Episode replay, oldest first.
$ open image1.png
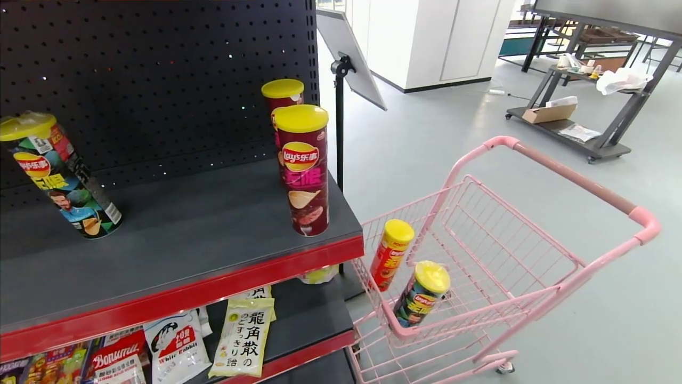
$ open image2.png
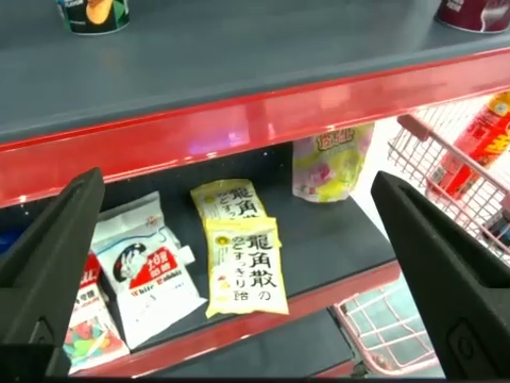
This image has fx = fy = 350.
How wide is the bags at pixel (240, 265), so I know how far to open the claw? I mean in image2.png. ~12 cm.
